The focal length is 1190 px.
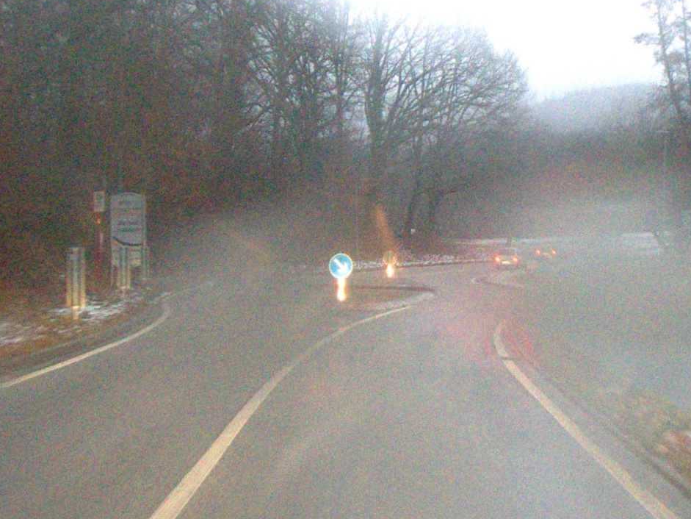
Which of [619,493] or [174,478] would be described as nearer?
[619,493]

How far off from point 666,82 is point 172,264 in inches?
1022

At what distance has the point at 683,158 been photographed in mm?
58710

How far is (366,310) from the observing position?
29824 mm

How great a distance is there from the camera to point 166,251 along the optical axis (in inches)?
2035

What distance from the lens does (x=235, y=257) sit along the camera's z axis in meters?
64.2

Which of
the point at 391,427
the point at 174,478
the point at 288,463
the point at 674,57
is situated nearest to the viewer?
the point at 174,478

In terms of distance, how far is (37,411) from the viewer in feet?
36.9

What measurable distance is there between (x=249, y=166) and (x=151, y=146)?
69.5 feet

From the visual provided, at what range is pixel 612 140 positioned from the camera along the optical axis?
72689 millimetres

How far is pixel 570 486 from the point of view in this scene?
7739 millimetres

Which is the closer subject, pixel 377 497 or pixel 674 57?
pixel 377 497

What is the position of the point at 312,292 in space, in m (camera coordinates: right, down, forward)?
(-0.83, 0.78, 30.05)

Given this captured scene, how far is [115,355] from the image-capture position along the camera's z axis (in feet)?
55.6

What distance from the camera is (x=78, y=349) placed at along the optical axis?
1781cm

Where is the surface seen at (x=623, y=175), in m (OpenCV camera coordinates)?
(17.25, -4.96, 72.80)

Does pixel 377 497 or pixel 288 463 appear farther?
pixel 288 463

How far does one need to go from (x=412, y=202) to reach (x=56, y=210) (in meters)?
11.9

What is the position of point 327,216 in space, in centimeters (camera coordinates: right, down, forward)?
(-44, -104, 3019)

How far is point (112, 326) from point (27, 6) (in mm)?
11002

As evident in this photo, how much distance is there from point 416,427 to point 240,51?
24.7 metres

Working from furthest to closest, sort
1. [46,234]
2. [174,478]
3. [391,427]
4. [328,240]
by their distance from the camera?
1. [46,234]
2. [328,240]
3. [391,427]
4. [174,478]

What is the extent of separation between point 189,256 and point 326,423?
153 ft
